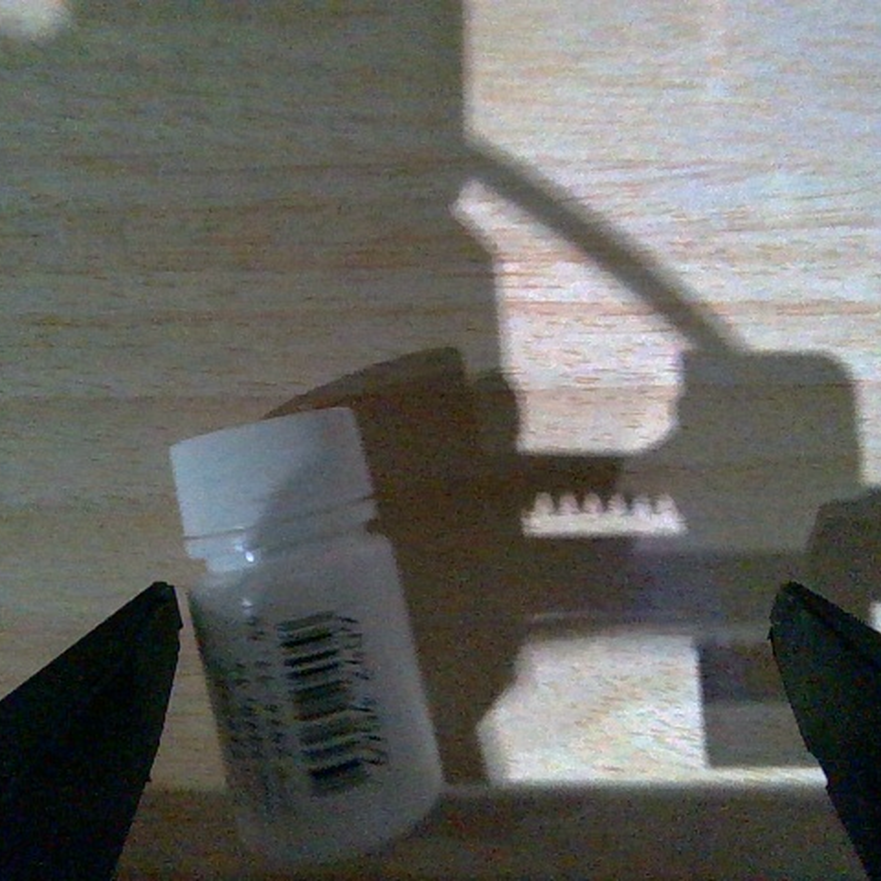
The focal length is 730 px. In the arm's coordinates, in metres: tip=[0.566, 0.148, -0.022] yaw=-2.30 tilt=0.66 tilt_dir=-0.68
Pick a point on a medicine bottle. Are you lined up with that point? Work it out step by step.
Medicine bottle: at (307, 634)
Where the gripper would land if lowered straight down: (463, 604)
Gap right in the image ~ -0.019 m
Gap up in the image ~ -0.002 m
Image right, in the arm's axes = (cos(yaw), sin(yaw)) = (cos(-2.30), sin(-2.30)) = (-0.666, -0.746)
Image up, in the arm's axes = (-sin(yaw), cos(yaw)) = (0.746, -0.666)
Move = gap right * image right + gap up * image up = -0.019 * (-0.666, -0.746) + (-0.002) * (0.746, -0.666) = (0.011, 0.016) m
Target = tip + move = (0.566, 0.148) + (0.011, 0.016) = (0.577, 0.164) m
Distance to move = sqrt(0.011**2 + 0.016**2) = 0.019 m
Lined up (within 0.02 m)? 0.019 < 0.02, so yes
